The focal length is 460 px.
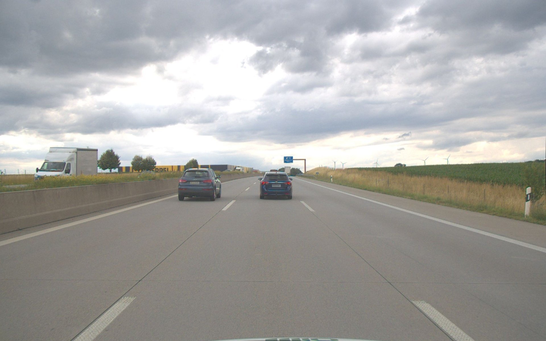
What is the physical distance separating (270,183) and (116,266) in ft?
51.6

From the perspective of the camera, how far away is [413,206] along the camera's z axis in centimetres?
2040

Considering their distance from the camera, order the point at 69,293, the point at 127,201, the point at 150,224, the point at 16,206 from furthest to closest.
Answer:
1. the point at 127,201
2. the point at 150,224
3. the point at 16,206
4. the point at 69,293

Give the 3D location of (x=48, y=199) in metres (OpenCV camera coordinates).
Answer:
(-6.51, 0.84, 13.02)

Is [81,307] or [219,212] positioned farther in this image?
[219,212]

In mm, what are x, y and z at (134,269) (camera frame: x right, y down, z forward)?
(-2184, 1475, 6987)

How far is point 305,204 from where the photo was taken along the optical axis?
21.0m

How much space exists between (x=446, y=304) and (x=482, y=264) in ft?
9.08

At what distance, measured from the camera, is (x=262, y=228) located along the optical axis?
12.2 m

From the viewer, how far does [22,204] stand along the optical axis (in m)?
11.6

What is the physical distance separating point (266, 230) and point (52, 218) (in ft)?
20.4

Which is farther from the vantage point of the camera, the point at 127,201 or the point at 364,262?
the point at 127,201

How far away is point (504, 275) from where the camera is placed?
22.7ft

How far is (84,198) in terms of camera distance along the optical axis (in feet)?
50.8

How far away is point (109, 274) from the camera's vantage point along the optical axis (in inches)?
263

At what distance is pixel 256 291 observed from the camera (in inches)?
231

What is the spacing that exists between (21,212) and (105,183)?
6.71 metres

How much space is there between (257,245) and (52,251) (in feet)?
12.6

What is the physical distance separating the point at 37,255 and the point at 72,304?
3401 mm

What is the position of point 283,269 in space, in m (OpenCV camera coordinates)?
(0.09, 1.50, 7.09)

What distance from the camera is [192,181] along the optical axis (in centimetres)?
2031

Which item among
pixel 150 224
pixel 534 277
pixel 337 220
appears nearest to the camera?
pixel 534 277

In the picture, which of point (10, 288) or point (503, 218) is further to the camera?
point (503, 218)
